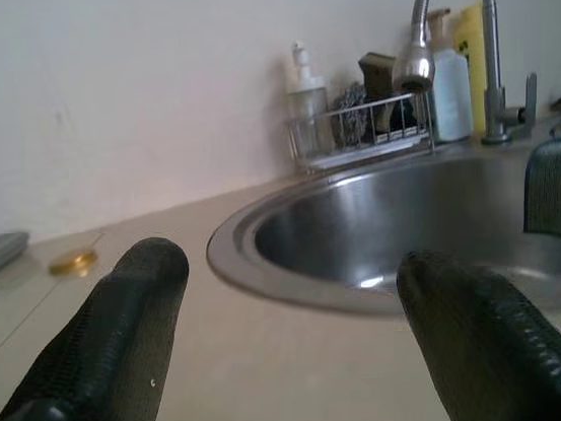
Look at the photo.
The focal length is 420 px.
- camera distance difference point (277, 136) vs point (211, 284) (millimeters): 328
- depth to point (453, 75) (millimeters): 612
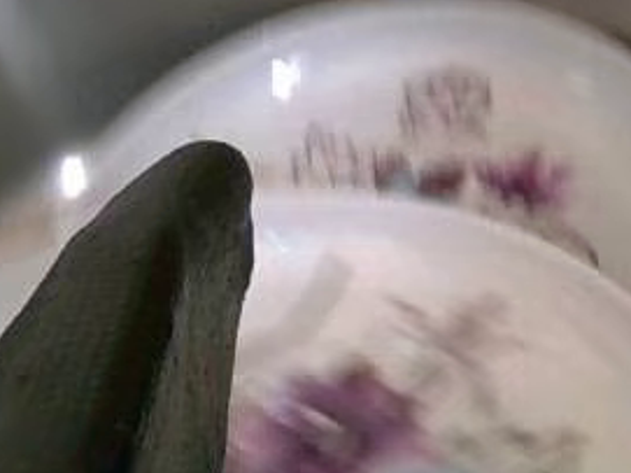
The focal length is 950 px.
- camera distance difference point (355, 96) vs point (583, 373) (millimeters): 97
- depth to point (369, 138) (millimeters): 315
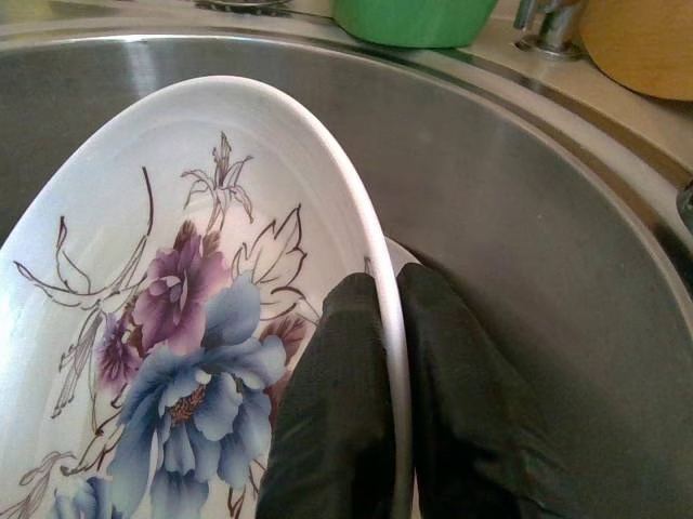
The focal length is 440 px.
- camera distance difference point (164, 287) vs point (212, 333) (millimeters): 23
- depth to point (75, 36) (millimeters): 274
